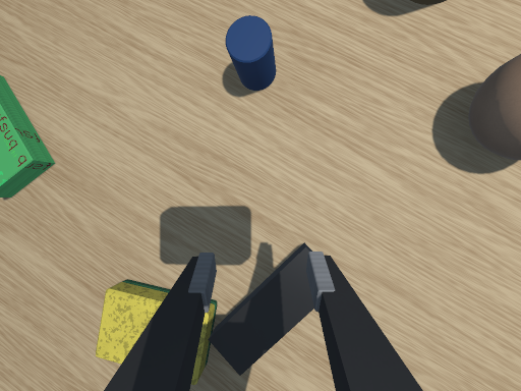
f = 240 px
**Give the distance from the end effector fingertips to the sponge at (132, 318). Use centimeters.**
14.8

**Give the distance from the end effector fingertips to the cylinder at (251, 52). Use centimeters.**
13.3

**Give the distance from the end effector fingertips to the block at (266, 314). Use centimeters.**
10.1

